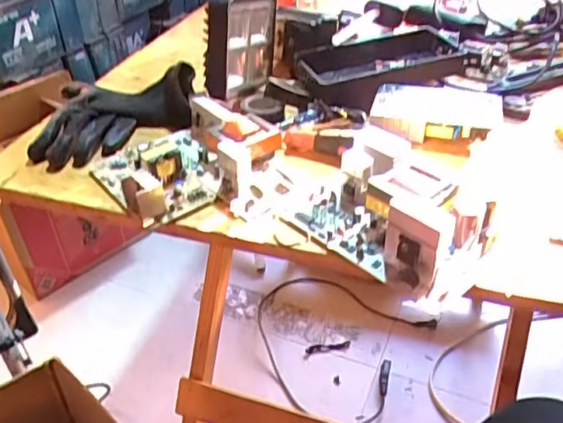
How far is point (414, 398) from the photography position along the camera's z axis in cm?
94.8

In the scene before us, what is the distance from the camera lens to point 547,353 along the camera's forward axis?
898 mm

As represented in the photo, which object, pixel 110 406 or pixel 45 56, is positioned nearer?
pixel 110 406

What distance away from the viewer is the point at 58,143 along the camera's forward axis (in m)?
0.528

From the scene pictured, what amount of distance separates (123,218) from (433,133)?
30.5 centimetres

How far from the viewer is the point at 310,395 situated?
0.963m

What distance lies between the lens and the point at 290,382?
0.978m

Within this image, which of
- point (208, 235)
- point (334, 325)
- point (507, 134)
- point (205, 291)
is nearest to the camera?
point (208, 235)

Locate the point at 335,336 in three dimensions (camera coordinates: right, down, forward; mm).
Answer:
(103, 239, 1060)

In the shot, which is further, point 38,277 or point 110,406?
point 38,277

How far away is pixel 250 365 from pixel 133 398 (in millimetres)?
212

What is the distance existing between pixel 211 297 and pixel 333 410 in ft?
0.975

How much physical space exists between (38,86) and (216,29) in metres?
0.703

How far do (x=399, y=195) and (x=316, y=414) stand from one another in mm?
632

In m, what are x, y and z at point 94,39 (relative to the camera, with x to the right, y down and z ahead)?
(-0.437, -0.403, 1.296)

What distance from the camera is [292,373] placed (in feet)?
3.255

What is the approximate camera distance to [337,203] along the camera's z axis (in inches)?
18.14

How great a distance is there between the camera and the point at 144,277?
118.2 centimetres

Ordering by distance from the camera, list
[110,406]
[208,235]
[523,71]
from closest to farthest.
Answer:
[208,235] < [523,71] < [110,406]

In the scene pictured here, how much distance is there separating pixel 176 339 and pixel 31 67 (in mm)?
665

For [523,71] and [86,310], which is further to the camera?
[86,310]

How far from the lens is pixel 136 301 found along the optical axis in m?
1.177

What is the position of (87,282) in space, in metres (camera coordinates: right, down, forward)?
(-0.407, 0.149, 1.164)
